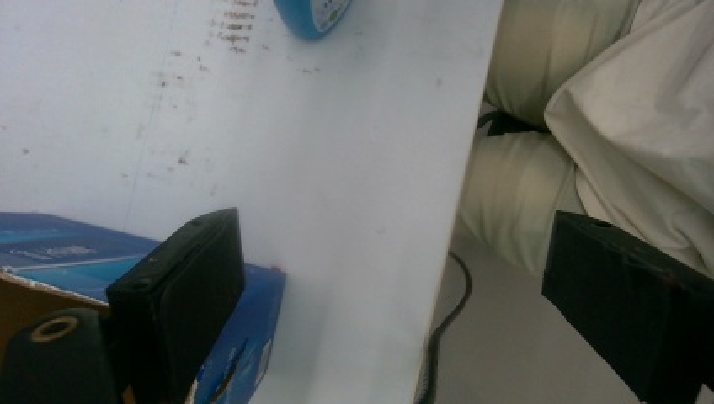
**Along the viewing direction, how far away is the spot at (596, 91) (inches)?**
approximately 14.5 inches

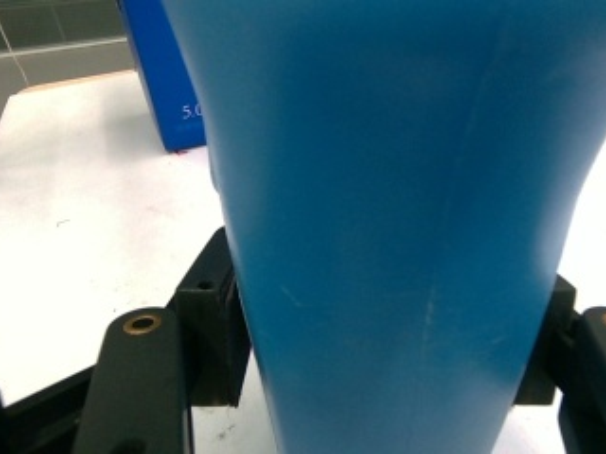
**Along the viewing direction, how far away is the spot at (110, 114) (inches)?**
approximately 15.8 inches

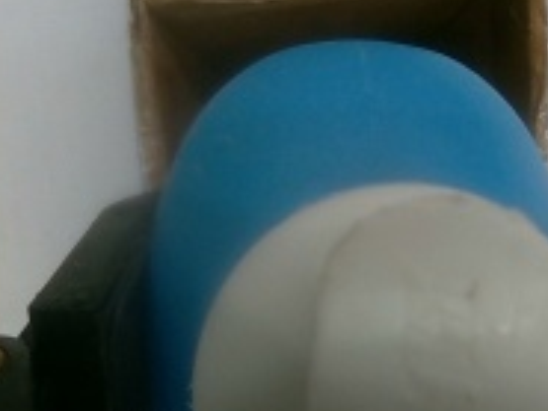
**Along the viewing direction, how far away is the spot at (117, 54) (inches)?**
approximately 12.9 inches

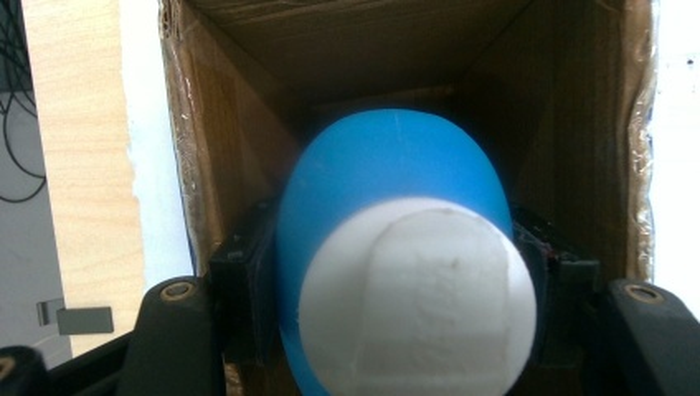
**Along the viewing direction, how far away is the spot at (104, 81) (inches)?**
approximately 10.5 inches

